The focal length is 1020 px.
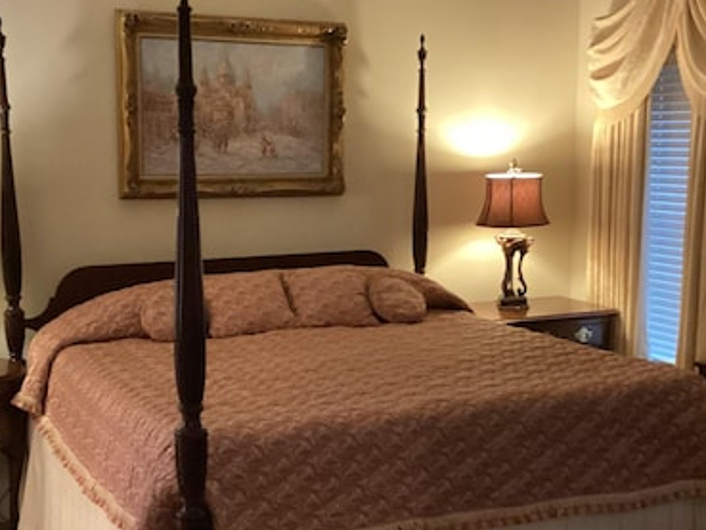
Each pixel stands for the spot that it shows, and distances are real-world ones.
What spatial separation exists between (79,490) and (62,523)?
0.86 ft

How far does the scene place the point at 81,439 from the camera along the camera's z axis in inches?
123

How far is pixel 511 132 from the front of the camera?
5251mm

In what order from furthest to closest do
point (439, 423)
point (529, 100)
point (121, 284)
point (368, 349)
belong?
1. point (529, 100)
2. point (121, 284)
3. point (368, 349)
4. point (439, 423)

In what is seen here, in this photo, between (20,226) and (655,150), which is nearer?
(20,226)

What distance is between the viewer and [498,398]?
282 cm

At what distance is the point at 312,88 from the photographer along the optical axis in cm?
469

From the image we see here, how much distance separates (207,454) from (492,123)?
3218mm

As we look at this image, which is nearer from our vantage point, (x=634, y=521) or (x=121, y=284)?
(x=634, y=521)

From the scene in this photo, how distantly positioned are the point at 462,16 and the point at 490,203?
946 millimetres

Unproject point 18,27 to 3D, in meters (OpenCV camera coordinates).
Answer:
(-1.34, -0.95, 4.09)

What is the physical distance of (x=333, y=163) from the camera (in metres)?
4.76

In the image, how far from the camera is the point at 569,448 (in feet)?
9.26

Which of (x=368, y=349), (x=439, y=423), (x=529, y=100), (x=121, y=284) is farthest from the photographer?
(x=529, y=100)

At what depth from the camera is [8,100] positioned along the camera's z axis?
406 centimetres

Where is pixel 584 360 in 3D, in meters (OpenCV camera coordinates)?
(0.75, 0.31, 3.32)

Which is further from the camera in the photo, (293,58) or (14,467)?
(293,58)

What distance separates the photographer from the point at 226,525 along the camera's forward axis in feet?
7.85

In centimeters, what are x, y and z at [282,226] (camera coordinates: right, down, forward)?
(-33, -18, 470)

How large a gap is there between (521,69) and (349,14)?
99cm

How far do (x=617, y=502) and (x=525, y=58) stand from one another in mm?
2941

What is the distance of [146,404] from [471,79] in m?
2.90

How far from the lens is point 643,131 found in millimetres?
4906
